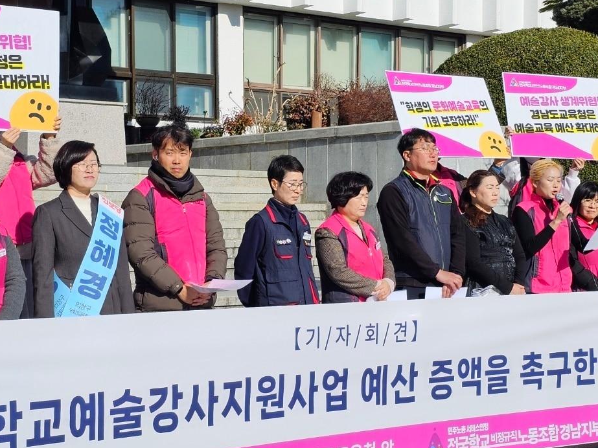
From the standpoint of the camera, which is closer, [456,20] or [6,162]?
[6,162]

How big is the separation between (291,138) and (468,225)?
21.1 feet

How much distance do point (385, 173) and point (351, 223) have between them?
5320mm

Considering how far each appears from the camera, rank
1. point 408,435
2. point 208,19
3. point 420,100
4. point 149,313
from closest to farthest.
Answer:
point 149,313 < point 408,435 < point 420,100 < point 208,19

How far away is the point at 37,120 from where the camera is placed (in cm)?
607

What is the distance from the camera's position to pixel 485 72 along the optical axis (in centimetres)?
1484

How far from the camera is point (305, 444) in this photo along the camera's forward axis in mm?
5835

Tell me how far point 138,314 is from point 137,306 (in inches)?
35.6

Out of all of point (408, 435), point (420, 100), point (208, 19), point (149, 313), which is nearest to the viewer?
point (149, 313)

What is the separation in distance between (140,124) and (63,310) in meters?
14.8

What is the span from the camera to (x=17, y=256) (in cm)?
534

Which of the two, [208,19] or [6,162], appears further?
[208,19]

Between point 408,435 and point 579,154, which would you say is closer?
point 408,435

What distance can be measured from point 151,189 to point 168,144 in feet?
0.95

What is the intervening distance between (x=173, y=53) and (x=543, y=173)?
14.9 meters

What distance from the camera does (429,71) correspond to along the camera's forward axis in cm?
2657

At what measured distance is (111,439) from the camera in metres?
5.10

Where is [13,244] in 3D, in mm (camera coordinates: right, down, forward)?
(-1447, 103, 5394)

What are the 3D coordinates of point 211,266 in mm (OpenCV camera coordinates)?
(-525, 255, 6419)

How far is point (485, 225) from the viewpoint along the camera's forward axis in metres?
7.44

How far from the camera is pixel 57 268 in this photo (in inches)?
226

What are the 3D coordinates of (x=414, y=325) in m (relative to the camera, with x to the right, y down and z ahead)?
(0.68, 0.59, 6.30)

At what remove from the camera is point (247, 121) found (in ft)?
61.7
